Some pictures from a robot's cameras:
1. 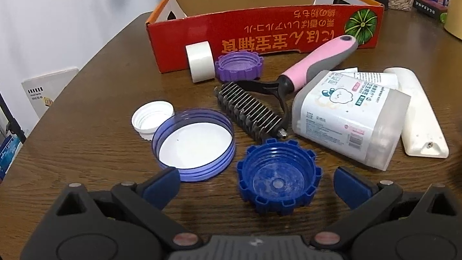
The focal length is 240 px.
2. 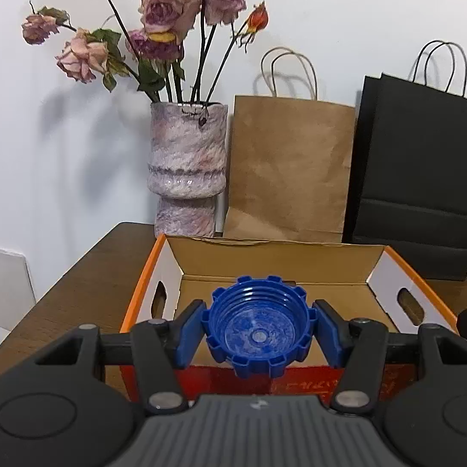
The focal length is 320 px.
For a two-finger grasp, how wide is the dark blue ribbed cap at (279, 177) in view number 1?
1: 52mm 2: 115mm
1: 52mm
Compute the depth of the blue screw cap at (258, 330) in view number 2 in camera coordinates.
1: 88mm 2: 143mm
2: 143mm
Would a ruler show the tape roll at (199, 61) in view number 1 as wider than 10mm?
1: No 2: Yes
2: Yes
